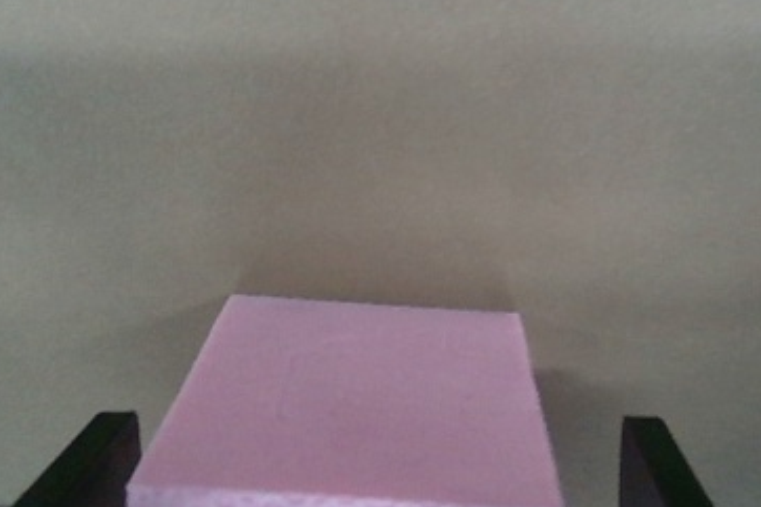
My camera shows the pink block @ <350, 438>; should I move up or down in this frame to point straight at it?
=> Up.
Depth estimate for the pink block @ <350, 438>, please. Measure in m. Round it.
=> About 0.12 metres.
